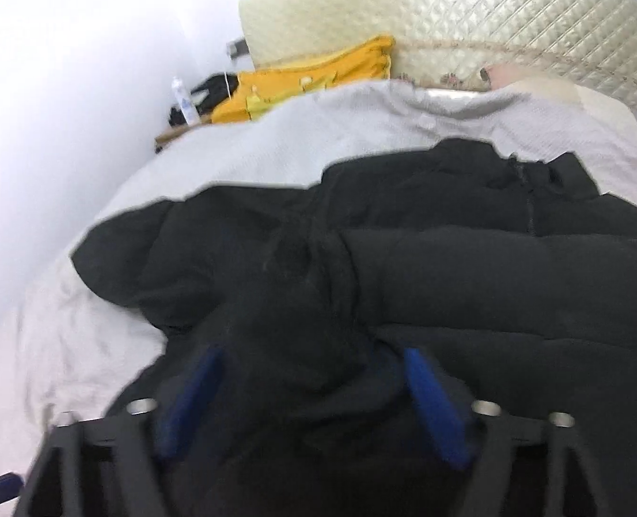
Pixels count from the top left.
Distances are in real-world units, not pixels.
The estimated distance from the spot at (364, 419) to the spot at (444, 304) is 0.071m.
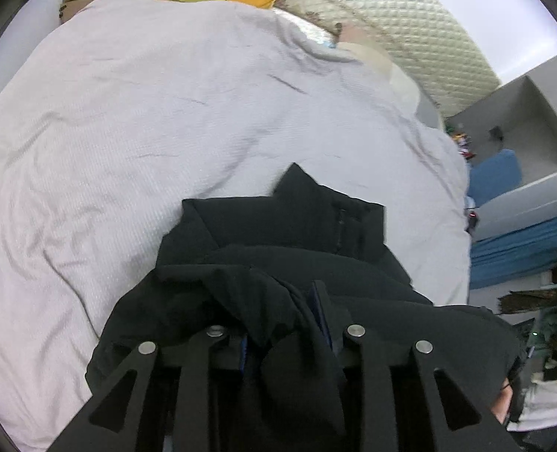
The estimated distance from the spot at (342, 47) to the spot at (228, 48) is 0.454m.
